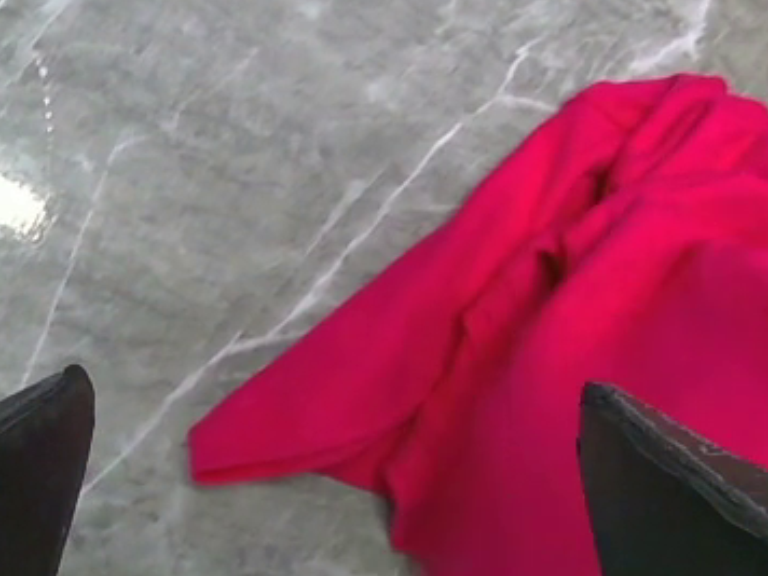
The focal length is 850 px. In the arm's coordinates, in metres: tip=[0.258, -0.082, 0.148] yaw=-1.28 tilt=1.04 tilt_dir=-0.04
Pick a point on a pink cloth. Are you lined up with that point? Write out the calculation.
Pink cloth: at (650, 249)
Spot straight below the gripper: (143, 377)
Gap right in the image: about 0.140 m
Gap up in the image: about 0.043 m
Image right, in the arm's axes = (cos(yaw), sin(yaw)) = (cos(-1.28), sin(-1.28)) = (0.287, -0.958)
Image up, in the arm's axes = (-sin(yaw), cos(yaw)) = (0.958, 0.287)
Move = gap right * image right + gap up * image up = 0.140 * (0.287, -0.958) + 0.043 * (0.958, 0.287) = (0.081, -0.122) m
Target = tip + move = (0.258, -0.082) + (0.081, -0.122) = (0.339, -0.204) m
Length of the move = sqrt(0.081^2 + (-0.122)^2) = 0.146 m
Lined up (within 0.02 m)? 0.146 >= 0.02, so no
